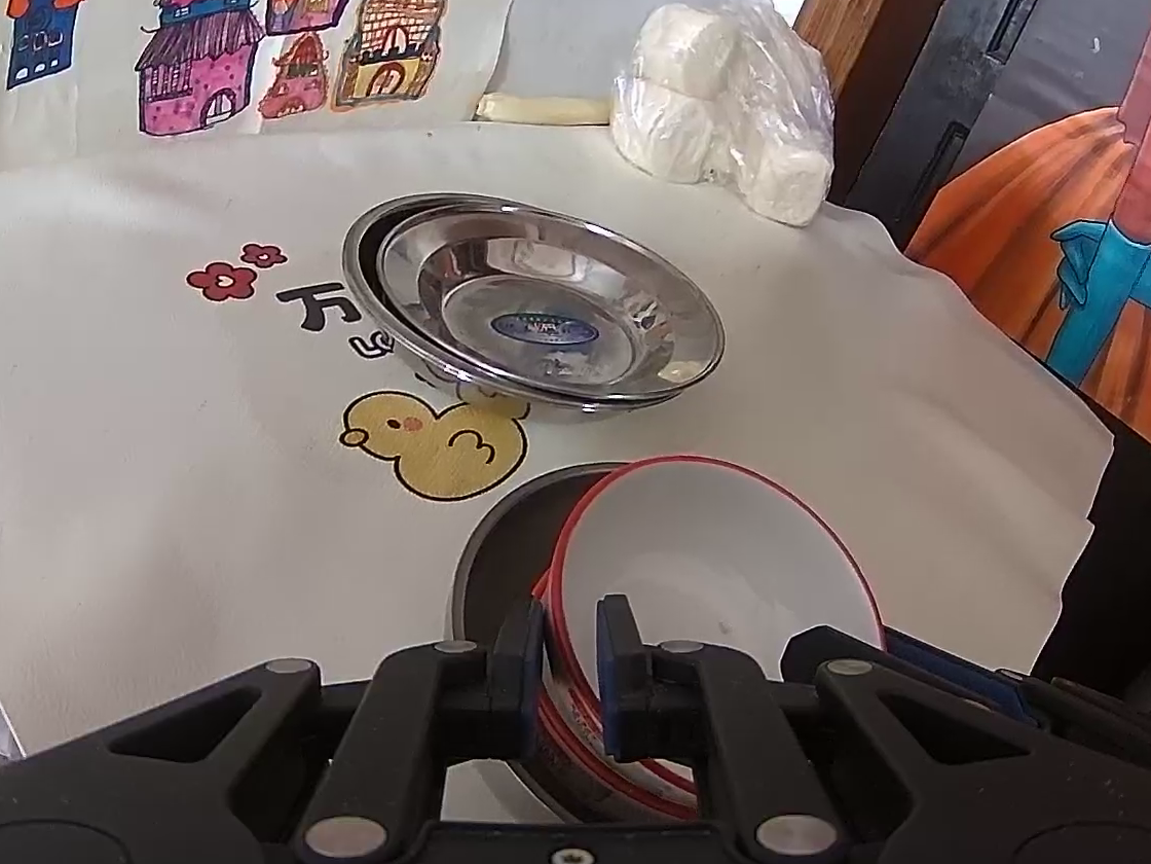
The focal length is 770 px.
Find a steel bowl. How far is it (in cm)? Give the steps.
Location: (544, 303)
Edges: (376, 259), (722, 356)
Apparent size = √((722 − 376)² + (356 − 259)²) = 359 px
Physical size ≈ 15.5 cm
Distance = focal length × physical size ÷ apparent size = 770 × 15.5 ÷ 359 = 33.2 cm
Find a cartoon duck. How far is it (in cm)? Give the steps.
Location: (458, 452)
Edges: (343, 444), (526, 444)
Apparent size = 526 − 343 = 183 px
Physical size ≈ 7.1 cm
Distance = focal length × physical size ÷ apparent size = 770 × 7.1 ÷ 183 = 29.9 cm
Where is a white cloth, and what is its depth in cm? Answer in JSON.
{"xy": [150, 508], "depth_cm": 21.5}
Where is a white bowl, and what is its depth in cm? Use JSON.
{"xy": [715, 554], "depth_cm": 19.4}
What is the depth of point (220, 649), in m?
0.19
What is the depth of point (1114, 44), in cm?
67.9
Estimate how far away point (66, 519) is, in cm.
19.8
